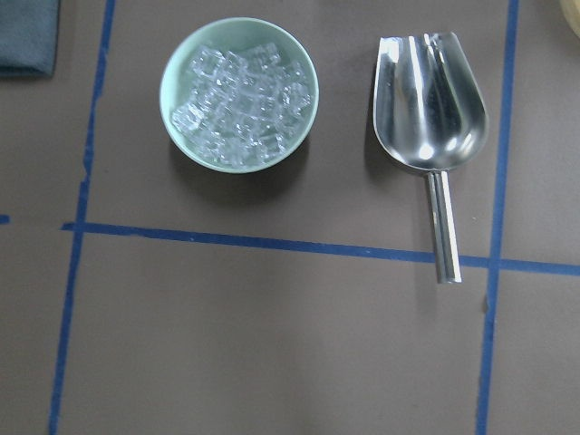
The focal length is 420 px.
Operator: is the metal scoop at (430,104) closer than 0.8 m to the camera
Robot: yep
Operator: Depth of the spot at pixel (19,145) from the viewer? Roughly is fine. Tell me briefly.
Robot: Around 0.42 m.
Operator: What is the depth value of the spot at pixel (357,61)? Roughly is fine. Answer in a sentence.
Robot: It's roughly 0.41 m from the lens.
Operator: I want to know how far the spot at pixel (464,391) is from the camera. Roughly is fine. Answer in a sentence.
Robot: I'd estimate 0.39 m.
